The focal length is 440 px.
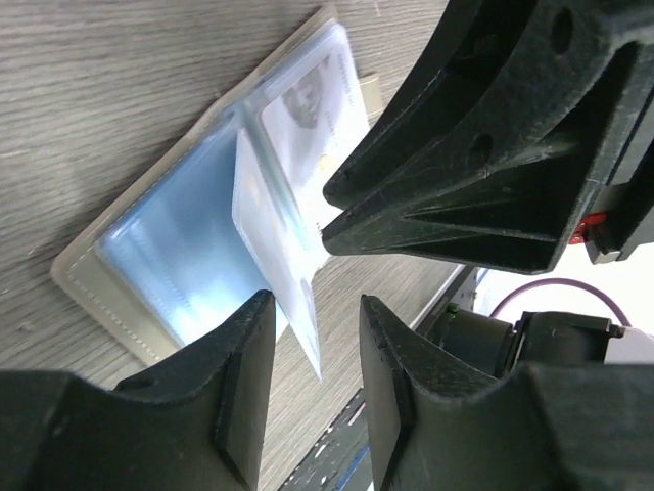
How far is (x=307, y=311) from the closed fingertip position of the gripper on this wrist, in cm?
2.9

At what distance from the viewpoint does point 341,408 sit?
29.9 centimetres

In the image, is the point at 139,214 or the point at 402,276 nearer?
the point at 139,214

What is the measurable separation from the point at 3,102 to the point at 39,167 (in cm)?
1.7

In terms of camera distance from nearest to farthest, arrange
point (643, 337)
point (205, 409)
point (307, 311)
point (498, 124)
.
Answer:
point (205, 409) < point (498, 124) < point (307, 311) < point (643, 337)

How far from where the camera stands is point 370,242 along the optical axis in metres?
0.16

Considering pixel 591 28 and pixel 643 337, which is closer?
pixel 591 28

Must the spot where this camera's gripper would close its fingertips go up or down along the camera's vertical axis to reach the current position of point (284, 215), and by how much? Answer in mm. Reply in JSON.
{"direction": "up", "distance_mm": 31}

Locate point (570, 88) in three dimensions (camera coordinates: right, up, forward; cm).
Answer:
(4.3, 2.8, 7.8)

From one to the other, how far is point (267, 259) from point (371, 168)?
0.05 meters

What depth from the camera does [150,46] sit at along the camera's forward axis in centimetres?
13.2

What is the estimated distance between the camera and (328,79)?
0.18m

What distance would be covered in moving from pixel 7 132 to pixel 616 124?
136mm

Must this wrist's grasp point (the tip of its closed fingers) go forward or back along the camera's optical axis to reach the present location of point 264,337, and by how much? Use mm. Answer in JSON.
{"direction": "back", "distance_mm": 29}

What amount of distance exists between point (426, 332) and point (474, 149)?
0.31m

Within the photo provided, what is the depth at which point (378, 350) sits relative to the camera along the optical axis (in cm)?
9.5

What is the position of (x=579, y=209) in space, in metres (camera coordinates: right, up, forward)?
(0.064, 0.009, 0.112)

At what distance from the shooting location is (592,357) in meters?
0.34

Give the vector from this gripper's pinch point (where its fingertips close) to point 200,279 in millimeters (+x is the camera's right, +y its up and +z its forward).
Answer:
(-40, 7, 3)

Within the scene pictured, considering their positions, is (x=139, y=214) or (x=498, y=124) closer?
(x=498, y=124)

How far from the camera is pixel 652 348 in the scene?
1.047 feet

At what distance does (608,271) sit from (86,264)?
0.68 m

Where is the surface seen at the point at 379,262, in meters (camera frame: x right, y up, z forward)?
(0.036, -0.011, 0.300)

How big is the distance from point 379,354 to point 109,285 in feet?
0.30

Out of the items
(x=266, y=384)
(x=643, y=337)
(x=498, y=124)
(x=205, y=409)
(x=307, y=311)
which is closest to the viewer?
(x=205, y=409)

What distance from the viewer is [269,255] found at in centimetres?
14.4

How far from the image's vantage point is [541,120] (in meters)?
0.09
